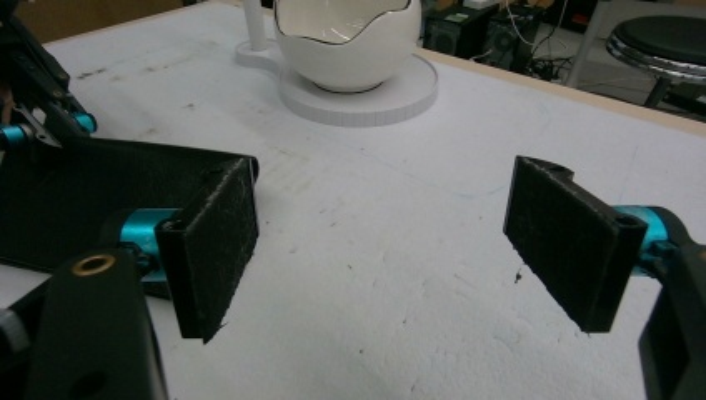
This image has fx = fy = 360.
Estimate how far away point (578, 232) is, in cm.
8.1
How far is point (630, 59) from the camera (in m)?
0.83
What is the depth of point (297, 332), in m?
0.19
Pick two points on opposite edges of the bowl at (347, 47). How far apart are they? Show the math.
Actual size: about 12.0 cm
Edges: (280, 46), (415, 46)
Size in pixels = 415 - 280 = 135 px
